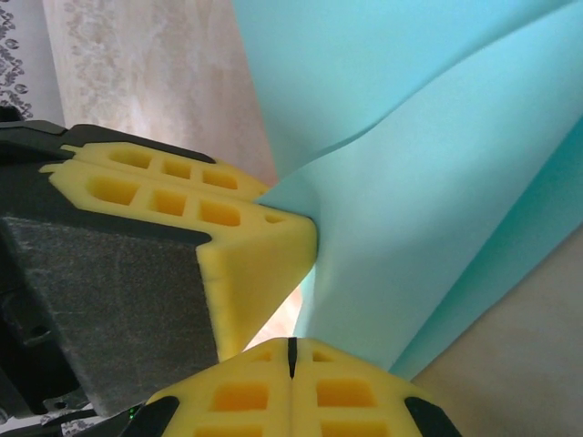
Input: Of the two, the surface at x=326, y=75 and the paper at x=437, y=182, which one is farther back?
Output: surface at x=326, y=75
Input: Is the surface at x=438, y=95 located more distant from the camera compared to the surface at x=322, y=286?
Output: no
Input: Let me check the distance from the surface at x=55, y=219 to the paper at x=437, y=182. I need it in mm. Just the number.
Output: 70
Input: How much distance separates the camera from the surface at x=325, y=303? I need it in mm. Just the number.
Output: 98
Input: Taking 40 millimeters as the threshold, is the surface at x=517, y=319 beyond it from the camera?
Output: yes
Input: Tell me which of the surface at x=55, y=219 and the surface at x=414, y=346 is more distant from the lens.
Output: surface at x=414, y=346
